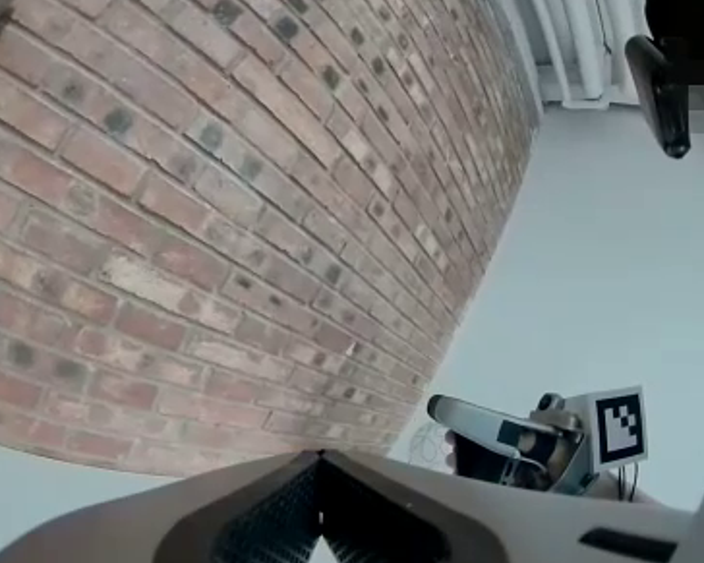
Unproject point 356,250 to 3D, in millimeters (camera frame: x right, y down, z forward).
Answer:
(11, -67, 635)

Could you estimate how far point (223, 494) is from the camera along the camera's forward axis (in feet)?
0.211

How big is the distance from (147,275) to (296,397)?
0.417 metres

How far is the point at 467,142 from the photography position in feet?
2.771

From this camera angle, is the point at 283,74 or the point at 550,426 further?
the point at 283,74

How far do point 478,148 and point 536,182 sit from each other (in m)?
0.538

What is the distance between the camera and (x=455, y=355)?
108.9cm

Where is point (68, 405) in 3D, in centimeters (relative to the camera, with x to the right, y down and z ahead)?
(-42.4, 17.9, 29.7)

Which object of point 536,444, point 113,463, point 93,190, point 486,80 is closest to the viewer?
point 536,444

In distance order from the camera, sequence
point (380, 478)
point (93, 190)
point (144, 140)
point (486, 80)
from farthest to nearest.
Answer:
point (486, 80)
point (144, 140)
point (93, 190)
point (380, 478)

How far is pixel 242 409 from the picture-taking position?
1.727ft

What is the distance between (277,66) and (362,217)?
0.328m

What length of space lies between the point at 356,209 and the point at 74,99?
50.8cm

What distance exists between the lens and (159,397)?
1.322ft

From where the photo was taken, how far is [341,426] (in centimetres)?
77.2

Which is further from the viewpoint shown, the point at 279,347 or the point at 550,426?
the point at 279,347

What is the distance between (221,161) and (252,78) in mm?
143

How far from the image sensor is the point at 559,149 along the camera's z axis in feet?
4.076

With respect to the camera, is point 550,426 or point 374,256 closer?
point 550,426

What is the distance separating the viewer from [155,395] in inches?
15.64

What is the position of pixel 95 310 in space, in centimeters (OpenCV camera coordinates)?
(-35.2, 3.3, 31.6)

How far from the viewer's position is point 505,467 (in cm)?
22.7

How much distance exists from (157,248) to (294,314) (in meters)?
0.280
